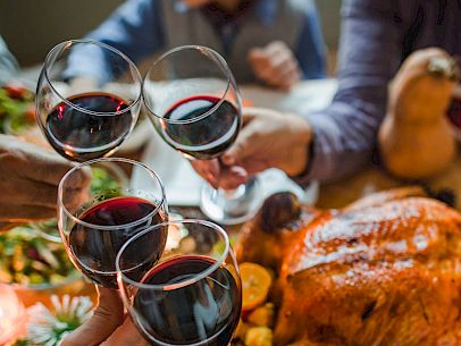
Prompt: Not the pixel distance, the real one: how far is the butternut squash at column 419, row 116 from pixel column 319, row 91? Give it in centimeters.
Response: Around 23.8 cm.

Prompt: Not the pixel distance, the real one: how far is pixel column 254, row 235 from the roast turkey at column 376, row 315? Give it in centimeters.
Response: Around 19.4 cm.

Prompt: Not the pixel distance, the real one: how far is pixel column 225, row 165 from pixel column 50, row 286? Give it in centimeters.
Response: Around 26.3 cm.

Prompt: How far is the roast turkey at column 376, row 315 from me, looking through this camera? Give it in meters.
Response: Around 1.094 m.

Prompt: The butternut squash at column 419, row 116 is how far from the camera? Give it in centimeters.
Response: Around 126.8 cm.

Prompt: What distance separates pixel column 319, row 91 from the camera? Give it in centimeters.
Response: Around 145.8 cm.

